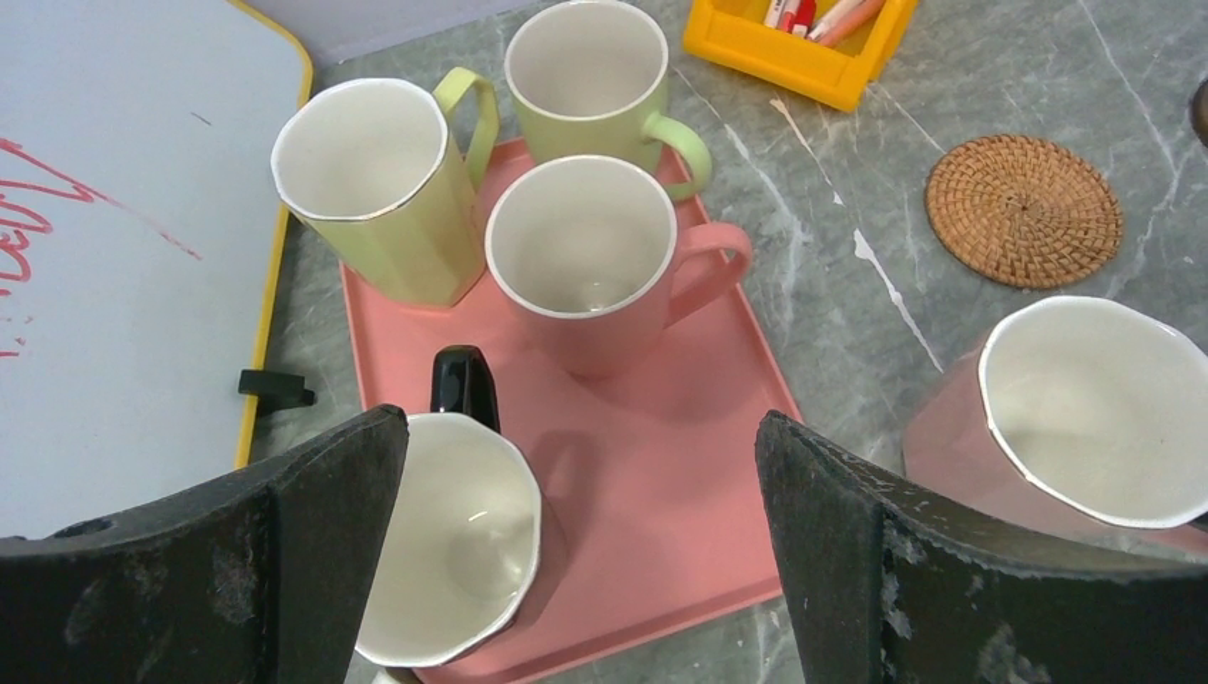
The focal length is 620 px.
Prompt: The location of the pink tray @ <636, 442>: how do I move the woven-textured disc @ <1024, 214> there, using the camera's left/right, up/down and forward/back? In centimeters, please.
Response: Left: 23.1 centimeters, then down: 12.9 centimeters, then back: 3.1 centimeters.

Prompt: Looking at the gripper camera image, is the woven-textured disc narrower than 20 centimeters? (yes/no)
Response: Yes.

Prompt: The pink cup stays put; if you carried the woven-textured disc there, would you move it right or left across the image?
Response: Left.

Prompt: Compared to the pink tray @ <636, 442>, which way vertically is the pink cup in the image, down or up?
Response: Up.

